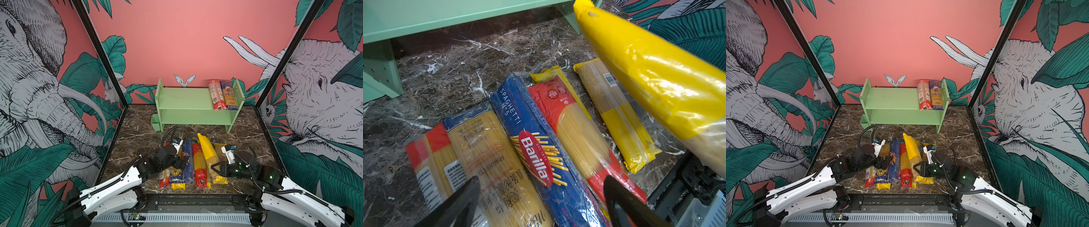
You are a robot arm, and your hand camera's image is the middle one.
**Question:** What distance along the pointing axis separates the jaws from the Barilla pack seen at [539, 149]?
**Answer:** 8.2 centimeters

